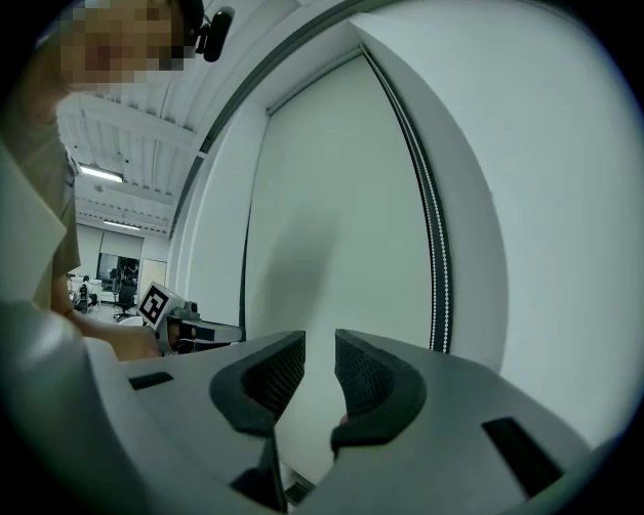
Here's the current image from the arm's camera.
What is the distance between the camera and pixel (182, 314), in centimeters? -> Its depth is about 19.9 centimeters.
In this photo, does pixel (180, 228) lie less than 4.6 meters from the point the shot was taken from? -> yep
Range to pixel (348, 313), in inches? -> 13.3 inches.
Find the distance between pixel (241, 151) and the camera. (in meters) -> Close to 0.729 meters.
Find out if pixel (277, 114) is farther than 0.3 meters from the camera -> yep
